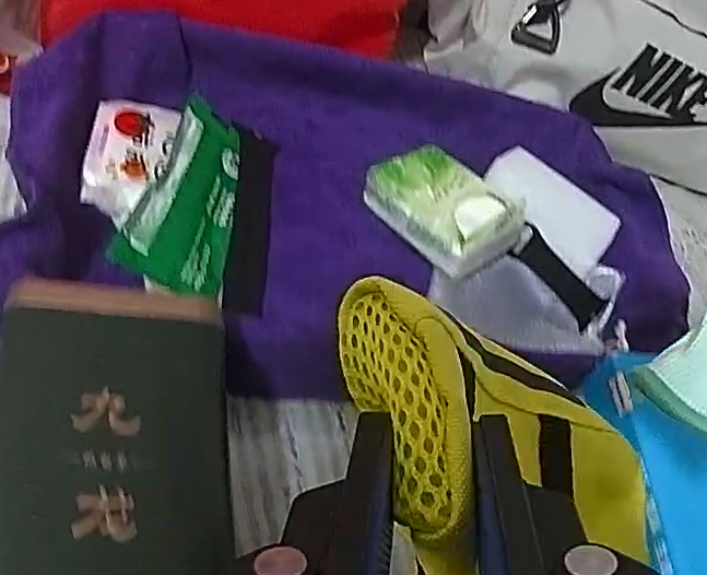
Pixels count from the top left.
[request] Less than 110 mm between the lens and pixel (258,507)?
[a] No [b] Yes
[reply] a
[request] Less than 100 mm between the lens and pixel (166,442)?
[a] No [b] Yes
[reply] a
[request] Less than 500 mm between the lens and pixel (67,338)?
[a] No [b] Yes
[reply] b
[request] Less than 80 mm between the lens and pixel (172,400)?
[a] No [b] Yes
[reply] a
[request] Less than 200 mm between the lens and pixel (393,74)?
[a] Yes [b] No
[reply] b
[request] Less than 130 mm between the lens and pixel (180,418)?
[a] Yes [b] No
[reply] b
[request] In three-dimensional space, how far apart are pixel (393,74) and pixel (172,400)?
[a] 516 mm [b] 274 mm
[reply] b
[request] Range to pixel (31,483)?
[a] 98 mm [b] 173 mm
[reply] b
